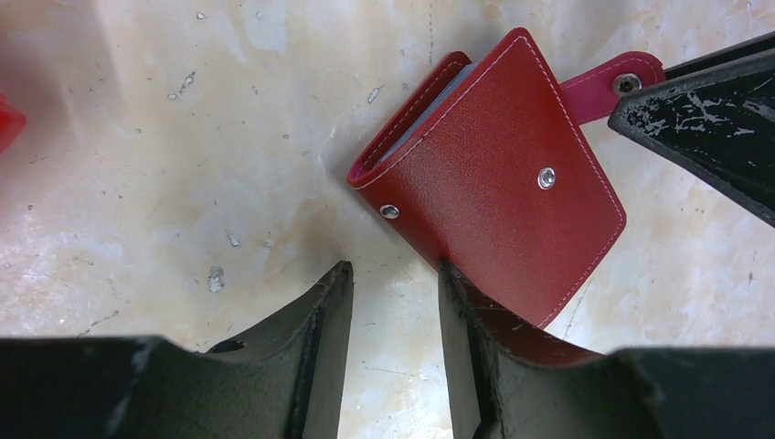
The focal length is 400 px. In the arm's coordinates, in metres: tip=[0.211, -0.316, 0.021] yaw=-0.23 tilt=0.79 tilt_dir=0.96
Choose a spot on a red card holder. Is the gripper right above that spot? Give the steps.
Red card holder: pixel (525, 235)
Going straight down, the gripper lands at: (384, 264)
Offset right in the image ≈ 0.052 m
Offset up in the image ≈ 0.012 m
Image right, in the arm's axes = (cos(yaw), sin(yaw)) = (cos(-0.23), sin(-0.23)) = (0.974, -0.228)
Image up, in the arm's axes = (-sin(yaw), cos(yaw)) = (0.228, 0.974)
Move = offset right * image right + offset up * image up = 0.052 * (0.974, -0.228) + 0.012 * (0.228, 0.974) = (0.053, 0.000) m
Target = tip + move = (0.211, -0.316) + (0.053, 0.000) = (0.264, -0.316) m
Distance to move = sqrt(0.053^2 + 0.000^2) = 0.053 m
Lined up (within 0.02 m)? 0.053 >= 0.02, so no
